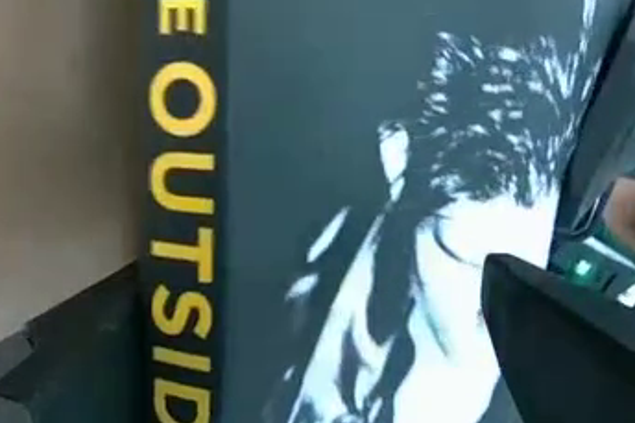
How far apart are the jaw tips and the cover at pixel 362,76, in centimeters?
3.7 cm

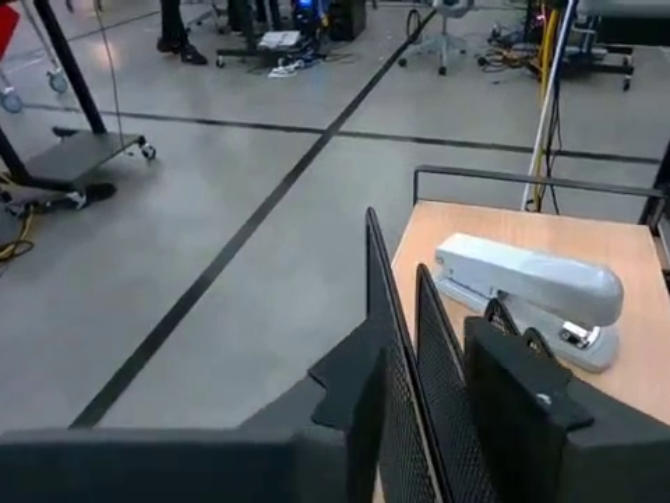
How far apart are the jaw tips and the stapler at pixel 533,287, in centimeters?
18.1 cm

